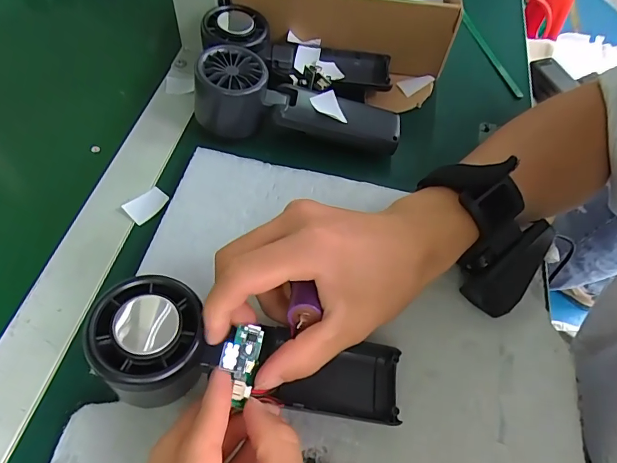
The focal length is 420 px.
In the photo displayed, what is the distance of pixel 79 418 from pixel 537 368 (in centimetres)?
26.8

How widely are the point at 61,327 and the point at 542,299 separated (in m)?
0.316

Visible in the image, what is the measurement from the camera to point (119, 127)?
1.694ft

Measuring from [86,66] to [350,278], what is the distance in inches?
18.19

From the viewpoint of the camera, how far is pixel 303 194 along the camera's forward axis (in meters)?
0.318

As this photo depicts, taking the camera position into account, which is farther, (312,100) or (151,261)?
(312,100)

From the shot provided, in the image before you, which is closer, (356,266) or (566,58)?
(356,266)

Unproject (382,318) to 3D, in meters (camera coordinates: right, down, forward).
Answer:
(0.037, 0.044, 0.215)

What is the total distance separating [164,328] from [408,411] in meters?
0.146

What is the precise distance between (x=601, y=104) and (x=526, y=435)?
22.6 centimetres

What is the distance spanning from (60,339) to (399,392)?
0.209 m

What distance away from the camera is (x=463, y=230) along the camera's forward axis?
0.243 m

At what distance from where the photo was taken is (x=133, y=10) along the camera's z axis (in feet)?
1.482

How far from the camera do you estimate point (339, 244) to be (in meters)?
0.194

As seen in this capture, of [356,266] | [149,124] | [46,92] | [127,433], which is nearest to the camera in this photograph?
[356,266]

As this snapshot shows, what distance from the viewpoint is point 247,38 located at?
34.1cm

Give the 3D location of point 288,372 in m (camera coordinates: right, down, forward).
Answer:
(-0.009, 0.068, 0.203)

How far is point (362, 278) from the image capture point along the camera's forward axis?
201 millimetres

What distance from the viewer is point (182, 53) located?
401 mm

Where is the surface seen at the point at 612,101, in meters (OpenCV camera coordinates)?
(0.210, -0.089, 0.291)

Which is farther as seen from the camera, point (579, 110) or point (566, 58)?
point (566, 58)

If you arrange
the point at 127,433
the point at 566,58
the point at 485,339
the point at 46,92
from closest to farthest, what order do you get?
1. the point at 127,433
2. the point at 485,339
3. the point at 46,92
4. the point at 566,58

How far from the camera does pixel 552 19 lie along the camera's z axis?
4.294ft
